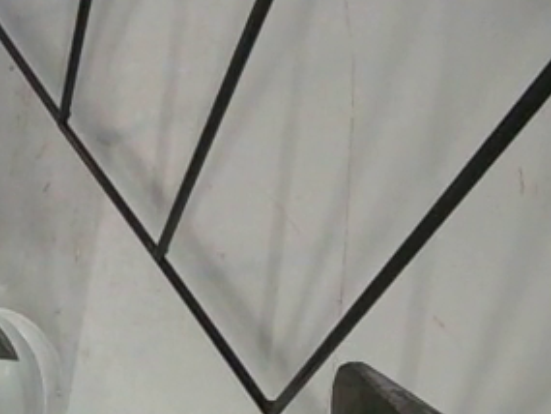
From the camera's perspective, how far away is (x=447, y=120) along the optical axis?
1.155ft

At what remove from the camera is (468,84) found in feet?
1.156

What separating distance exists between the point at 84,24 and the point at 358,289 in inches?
7.57

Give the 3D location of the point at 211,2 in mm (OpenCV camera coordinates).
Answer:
(-31, -94, 396)

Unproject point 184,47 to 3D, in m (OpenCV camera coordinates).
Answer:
(-0.044, -0.074, 0.396)

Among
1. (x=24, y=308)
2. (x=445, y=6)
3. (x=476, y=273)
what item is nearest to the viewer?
(x=476, y=273)

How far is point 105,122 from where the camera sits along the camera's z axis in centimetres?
40.1

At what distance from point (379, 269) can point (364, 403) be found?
0.223 meters

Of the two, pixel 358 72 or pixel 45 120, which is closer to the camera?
pixel 358 72

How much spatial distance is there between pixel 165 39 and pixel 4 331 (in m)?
0.157

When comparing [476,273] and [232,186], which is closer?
[476,273]

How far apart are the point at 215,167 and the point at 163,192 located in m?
0.027

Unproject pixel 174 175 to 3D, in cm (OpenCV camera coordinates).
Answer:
(-4.7, -1.4, 38.4)

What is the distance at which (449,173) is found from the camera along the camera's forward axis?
0.347m

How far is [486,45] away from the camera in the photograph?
35.4 centimetres

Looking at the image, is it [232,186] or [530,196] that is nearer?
[530,196]

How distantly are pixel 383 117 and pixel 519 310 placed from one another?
95 millimetres

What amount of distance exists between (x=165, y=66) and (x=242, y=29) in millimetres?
40

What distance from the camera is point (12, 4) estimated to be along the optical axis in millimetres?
433

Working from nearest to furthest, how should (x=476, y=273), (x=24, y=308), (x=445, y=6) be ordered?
(x=476, y=273)
(x=445, y=6)
(x=24, y=308)

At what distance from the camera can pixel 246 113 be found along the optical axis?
0.380 meters

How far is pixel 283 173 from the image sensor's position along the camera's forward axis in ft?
1.208

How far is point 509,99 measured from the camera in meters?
0.346
